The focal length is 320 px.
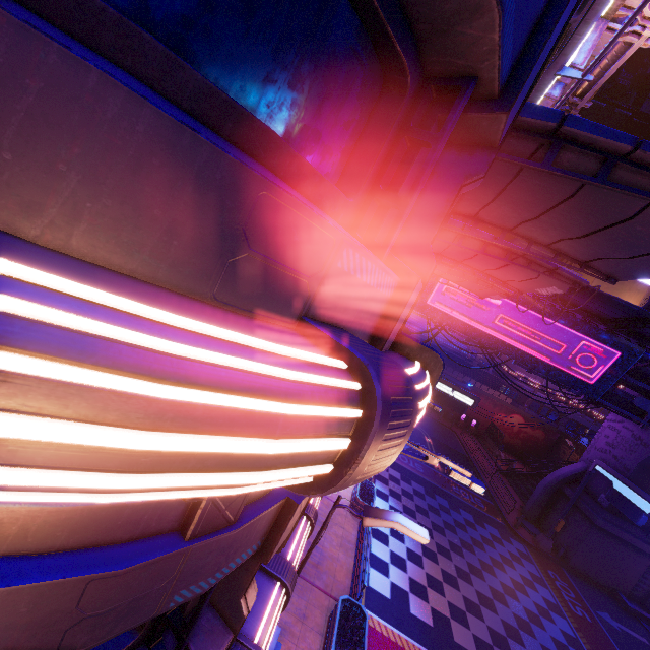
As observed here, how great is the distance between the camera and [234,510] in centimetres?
252

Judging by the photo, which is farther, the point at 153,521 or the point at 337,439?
the point at 153,521

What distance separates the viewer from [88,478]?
3.06 feet

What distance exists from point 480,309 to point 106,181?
79.9ft

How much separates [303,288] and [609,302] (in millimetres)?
22531

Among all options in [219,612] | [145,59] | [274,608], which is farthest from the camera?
[274,608]

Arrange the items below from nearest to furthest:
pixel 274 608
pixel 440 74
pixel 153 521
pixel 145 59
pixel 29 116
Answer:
pixel 29 116
pixel 145 59
pixel 153 521
pixel 440 74
pixel 274 608

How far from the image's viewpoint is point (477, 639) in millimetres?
12930

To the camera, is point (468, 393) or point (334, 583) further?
point (468, 393)

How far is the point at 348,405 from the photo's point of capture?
5.06 feet

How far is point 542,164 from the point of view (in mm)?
4047

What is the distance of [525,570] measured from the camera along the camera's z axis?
63.3ft

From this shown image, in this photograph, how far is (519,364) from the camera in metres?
23.5

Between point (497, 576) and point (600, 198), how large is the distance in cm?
2049

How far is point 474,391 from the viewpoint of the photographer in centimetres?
4481

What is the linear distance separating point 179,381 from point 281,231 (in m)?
0.96

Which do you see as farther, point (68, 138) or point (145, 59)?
point (145, 59)

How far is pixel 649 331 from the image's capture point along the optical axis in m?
19.3

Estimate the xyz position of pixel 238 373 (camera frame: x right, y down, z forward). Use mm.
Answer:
(-304, 169, 1140)

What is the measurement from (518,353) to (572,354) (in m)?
3.15

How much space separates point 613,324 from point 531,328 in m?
4.26

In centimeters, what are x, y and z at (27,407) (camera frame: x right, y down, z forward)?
(-74, 21, 81)

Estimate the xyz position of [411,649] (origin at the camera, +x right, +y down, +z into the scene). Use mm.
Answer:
(2993, 11186, 11203)
